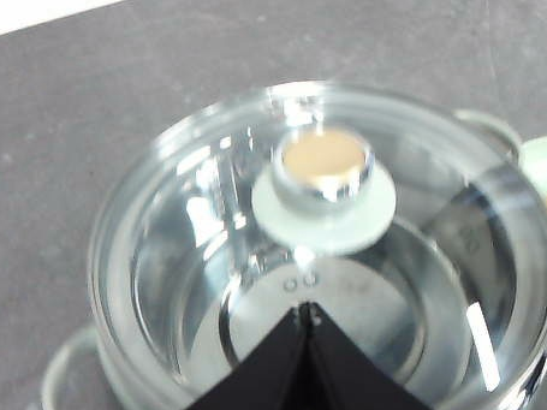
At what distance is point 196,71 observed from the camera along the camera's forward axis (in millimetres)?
625

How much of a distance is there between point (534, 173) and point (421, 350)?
0.22m

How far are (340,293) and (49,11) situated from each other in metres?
0.55

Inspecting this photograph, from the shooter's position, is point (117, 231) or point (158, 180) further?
point (158, 180)

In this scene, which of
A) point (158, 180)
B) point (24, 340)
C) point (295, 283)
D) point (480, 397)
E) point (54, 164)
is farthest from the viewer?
point (54, 164)

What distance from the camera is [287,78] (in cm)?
60.4

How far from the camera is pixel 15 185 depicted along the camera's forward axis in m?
0.53

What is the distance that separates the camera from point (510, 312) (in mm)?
273

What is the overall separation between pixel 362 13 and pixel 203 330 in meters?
0.49

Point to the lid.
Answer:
(322, 271)

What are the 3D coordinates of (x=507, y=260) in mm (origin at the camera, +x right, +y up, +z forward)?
(130, -31, 296)

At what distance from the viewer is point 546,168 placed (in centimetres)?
47.7

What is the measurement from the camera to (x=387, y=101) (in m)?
0.35

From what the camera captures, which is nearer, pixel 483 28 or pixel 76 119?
pixel 76 119

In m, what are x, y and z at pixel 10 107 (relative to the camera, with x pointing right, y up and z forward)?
(-0.280, 0.104, 0.606)

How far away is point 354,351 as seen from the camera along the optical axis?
103mm

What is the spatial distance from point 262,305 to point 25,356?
18.2cm

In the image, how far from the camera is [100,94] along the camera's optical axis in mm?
611
